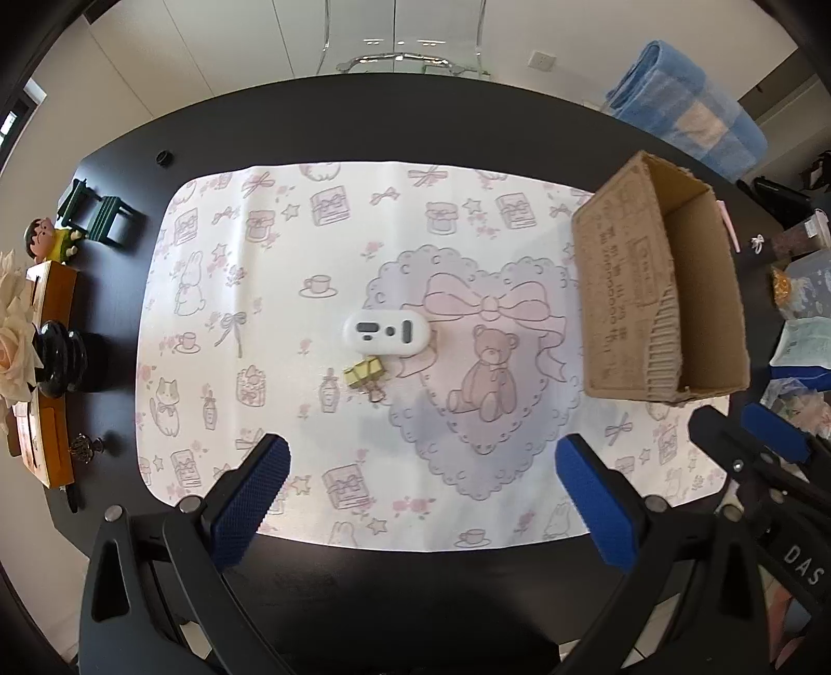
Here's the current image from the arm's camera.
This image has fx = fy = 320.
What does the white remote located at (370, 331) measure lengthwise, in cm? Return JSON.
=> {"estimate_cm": 7.4}
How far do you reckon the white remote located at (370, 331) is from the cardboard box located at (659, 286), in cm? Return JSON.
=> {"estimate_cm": 23.0}
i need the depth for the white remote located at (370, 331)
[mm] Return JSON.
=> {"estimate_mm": 266}
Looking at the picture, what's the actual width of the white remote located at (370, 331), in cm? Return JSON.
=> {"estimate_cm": 3.8}
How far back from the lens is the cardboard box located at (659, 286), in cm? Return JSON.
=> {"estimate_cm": 17.9}
